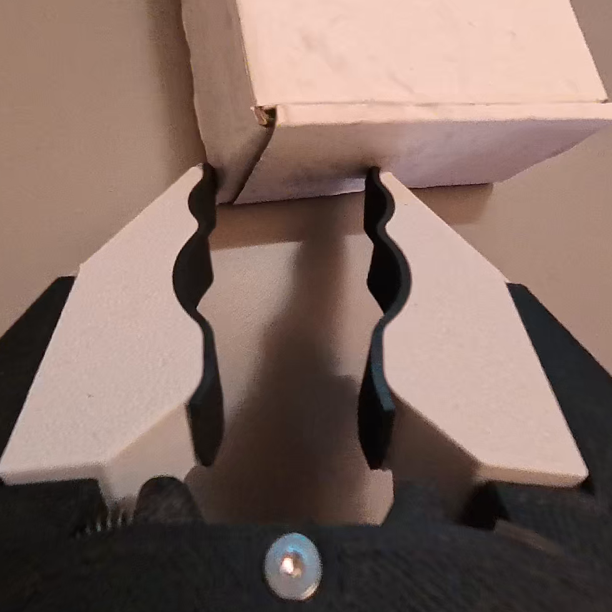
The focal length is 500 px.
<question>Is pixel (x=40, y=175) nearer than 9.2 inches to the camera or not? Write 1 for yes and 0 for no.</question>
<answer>1</answer>
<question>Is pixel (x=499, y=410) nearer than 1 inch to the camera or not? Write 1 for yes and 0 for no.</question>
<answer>0</answer>
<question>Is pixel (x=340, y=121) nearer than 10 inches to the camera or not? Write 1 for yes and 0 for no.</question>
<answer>1</answer>
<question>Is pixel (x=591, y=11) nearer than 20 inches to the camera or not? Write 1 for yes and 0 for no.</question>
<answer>1</answer>
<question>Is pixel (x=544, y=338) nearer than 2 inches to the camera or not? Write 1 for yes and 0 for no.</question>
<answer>0</answer>
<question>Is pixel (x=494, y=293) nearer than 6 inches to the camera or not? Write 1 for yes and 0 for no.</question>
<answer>1</answer>
